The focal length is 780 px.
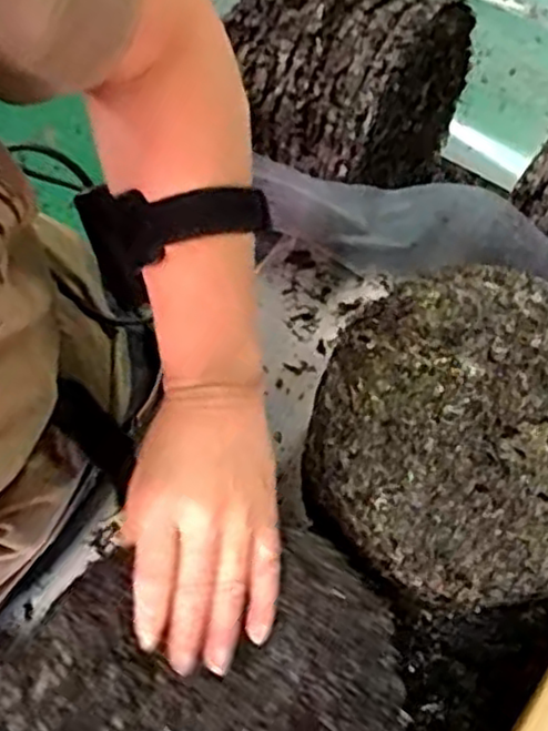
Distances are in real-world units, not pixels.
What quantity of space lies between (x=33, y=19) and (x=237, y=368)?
0.19 metres

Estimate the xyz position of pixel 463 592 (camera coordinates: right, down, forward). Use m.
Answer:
(0.104, 0.125, 0.418)

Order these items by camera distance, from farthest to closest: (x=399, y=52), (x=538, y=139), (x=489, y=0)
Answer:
(x=538, y=139) → (x=489, y=0) → (x=399, y=52)

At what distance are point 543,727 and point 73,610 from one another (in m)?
0.24

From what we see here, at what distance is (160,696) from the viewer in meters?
0.38

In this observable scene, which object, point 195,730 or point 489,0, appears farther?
point 489,0

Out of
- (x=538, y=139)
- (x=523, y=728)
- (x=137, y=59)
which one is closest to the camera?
(x=137, y=59)

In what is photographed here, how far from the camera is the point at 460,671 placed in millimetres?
547

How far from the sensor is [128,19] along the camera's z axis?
0.28 m

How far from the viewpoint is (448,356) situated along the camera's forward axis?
1.499 feet

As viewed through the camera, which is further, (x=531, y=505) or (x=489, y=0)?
(x=489, y=0)

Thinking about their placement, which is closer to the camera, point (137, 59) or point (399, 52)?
point (137, 59)

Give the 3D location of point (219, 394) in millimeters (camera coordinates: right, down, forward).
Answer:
(-26, 14, 388)

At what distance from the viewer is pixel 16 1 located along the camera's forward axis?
0.25 metres

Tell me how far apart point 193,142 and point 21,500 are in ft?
0.71

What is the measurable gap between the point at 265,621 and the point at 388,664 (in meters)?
0.09

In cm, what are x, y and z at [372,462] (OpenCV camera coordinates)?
(5.6, 5.5, 43.9)

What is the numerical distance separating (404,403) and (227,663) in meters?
0.17

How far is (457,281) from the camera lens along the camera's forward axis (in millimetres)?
467

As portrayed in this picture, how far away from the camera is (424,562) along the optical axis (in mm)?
422

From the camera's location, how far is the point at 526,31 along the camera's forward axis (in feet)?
1.96

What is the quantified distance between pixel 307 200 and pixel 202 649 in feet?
1.03

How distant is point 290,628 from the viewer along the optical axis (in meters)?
0.40
